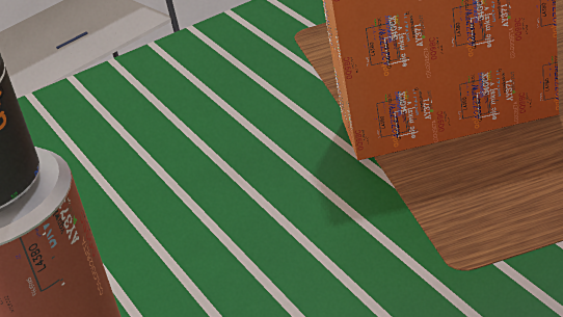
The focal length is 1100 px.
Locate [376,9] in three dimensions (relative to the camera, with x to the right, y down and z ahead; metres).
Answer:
(0.064, -0.100, 0.748)

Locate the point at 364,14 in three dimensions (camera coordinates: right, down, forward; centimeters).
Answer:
(5.6, -9.8, 74.8)

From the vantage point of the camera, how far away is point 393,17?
0.753m

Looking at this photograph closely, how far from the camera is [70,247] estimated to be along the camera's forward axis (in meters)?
0.456

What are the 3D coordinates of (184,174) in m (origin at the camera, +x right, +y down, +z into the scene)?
(-0.074, 0.012, 0.840)

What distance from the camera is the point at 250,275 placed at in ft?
2.386

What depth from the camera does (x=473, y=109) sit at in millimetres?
803

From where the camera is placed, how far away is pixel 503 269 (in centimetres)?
69.1

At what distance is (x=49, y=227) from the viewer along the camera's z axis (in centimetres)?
44.3

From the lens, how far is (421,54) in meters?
0.772

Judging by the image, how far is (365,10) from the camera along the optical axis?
747 millimetres

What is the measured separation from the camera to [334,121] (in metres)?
0.865
